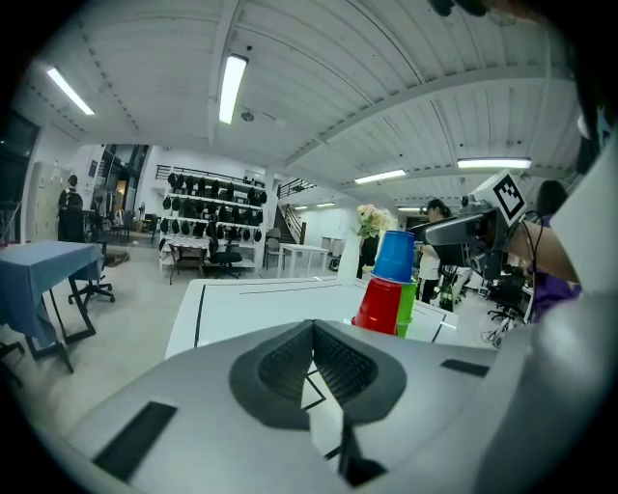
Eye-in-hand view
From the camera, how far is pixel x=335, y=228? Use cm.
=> About 504.7 cm.
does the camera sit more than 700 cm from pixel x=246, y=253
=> Nope.
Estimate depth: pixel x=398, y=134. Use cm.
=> About 179.4 cm.
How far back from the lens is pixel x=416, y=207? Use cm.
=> About 429.1 cm.
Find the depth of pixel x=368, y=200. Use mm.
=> About 4774 mm.
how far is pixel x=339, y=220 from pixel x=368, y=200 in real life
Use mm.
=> About 1266 mm.
